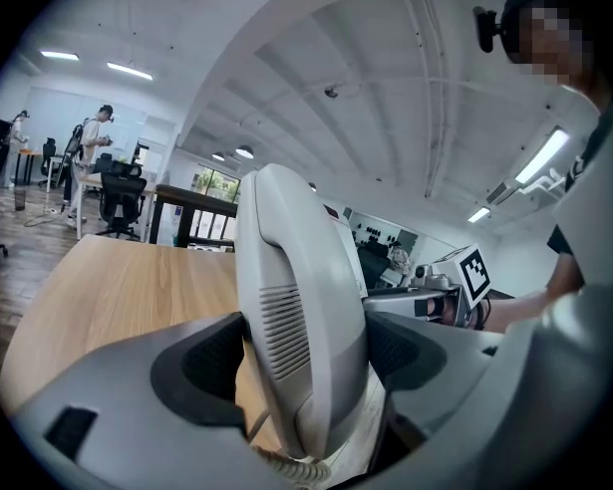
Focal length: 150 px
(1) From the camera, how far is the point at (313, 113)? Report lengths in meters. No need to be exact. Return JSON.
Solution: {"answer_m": 2.90}
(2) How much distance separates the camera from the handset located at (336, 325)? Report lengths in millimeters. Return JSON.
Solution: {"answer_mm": 77}
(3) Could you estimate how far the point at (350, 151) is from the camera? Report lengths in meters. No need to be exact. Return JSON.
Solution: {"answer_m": 3.97}
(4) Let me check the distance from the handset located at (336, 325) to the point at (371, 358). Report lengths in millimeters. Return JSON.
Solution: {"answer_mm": 47}
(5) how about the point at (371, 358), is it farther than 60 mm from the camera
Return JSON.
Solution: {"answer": true}
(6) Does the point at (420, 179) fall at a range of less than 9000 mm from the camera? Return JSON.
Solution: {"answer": true}
